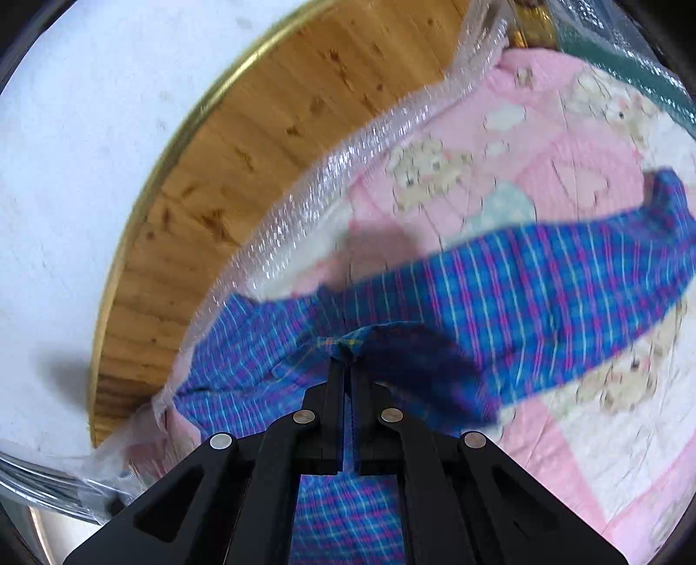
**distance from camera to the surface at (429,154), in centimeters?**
Approximately 30.0 cm.

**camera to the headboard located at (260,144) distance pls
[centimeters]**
30.2 cm or so.

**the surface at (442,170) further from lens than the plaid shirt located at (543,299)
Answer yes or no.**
Yes.

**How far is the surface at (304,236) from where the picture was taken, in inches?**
That's 14.7 in.

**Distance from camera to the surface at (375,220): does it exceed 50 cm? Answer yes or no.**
No.

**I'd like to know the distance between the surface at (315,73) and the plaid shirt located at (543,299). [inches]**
Just about 14.0 in.

